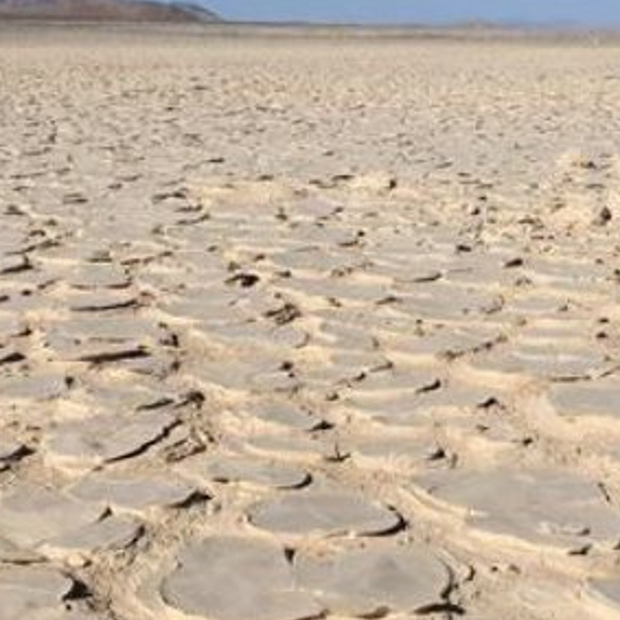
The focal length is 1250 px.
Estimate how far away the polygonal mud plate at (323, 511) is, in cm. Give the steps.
Edge pixels: (245, 511), (398, 512)
Real span ≈ 21.5 cm
Span in pixels = sqrt((398 - 245)^2 + (512 - 511)^2) = 153 px
Depth = focal length * real span / span in pixels = 1250 * 21.5 / 153 = 175.7 cm
